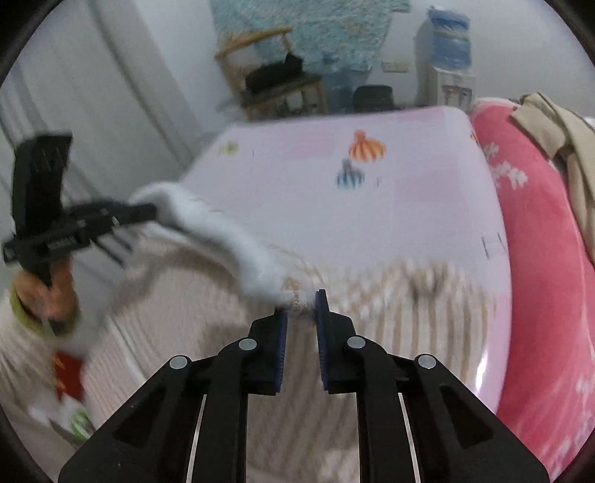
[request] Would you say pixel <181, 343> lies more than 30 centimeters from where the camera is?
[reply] No.
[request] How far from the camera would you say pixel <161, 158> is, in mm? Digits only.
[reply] 1256
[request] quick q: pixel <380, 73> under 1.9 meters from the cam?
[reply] Yes.
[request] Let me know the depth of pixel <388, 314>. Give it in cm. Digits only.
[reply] 15.8
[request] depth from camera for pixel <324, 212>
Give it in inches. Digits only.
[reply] 11.4
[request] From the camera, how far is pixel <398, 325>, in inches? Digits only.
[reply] 5.9
